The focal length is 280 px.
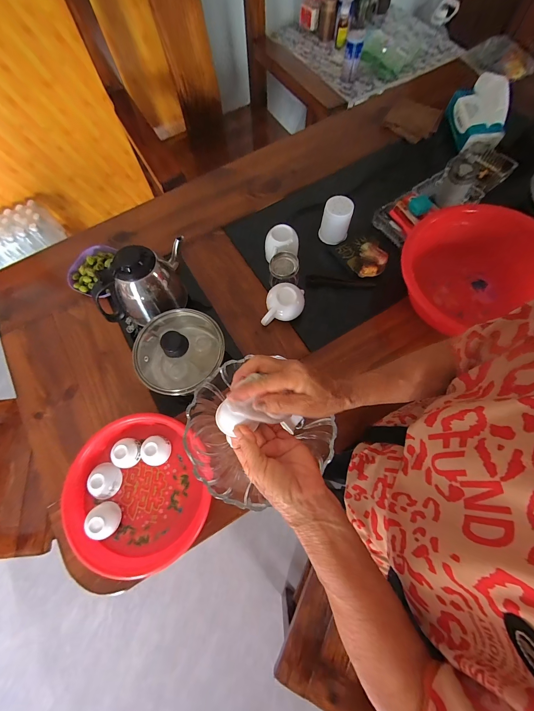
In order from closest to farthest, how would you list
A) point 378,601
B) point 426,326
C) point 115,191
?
point 378,601
point 426,326
point 115,191

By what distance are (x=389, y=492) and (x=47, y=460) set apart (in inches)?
23.65

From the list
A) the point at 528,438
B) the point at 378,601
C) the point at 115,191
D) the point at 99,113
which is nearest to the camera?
the point at 528,438

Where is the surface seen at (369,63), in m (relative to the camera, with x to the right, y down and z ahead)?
(0.391, -1.113, 1.110)

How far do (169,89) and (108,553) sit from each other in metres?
1.61

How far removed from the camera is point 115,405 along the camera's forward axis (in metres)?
0.54

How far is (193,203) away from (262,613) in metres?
1.35

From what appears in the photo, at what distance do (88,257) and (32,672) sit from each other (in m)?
1.50

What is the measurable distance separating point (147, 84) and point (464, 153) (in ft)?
4.02

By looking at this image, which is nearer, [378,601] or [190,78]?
[378,601]

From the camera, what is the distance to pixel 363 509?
15.35 inches

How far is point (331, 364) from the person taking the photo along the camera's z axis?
1.908 feet

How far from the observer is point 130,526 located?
46.3cm

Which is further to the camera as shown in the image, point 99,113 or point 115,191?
point 115,191

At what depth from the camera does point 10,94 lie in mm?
1017

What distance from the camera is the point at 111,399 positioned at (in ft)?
1.80

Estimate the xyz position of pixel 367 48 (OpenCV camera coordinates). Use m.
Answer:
(0.380, -1.164, 1.104)

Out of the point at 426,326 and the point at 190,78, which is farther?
the point at 190,78

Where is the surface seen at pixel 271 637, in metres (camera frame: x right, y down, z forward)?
(0.014, 0.979, 0.914)

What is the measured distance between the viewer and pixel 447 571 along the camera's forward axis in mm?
223

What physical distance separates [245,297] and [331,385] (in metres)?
0.37

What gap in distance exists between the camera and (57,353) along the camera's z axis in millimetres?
570

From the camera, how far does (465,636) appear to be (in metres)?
0.22
